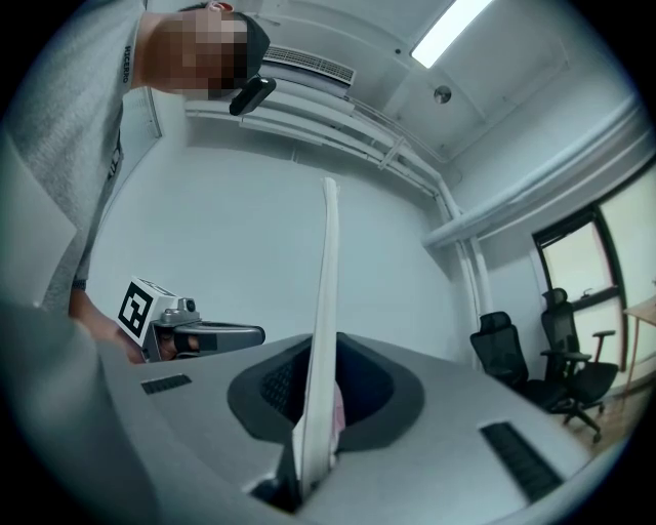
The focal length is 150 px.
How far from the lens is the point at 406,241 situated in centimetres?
156.0

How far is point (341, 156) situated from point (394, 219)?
0.977 m

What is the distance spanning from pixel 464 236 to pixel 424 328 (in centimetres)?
108.5

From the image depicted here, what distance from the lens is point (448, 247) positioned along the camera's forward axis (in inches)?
70.44

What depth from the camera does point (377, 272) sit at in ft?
4.142

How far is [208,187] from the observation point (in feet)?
3.003

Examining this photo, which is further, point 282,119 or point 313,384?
point 282,119

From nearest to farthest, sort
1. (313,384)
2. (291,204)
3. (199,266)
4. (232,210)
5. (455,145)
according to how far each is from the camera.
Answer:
1. (313,384)
2. (199,266)
3. (232,210)
4. (291,204)
5. (455,145)

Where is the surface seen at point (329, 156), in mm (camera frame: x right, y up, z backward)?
(-3, 1159, -1549)

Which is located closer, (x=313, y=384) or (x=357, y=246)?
(x=313, y=384)

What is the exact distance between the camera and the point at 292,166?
1.290 metres

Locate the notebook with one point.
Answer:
(329, 256)

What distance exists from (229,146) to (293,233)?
1.120 metres

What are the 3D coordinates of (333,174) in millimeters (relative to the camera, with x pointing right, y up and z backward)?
(39, 862, -1460)

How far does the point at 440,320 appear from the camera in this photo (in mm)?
1409

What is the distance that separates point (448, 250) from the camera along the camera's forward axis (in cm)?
178.7

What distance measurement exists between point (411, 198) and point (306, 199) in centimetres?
156.7

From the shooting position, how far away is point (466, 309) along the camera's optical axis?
146.1cm
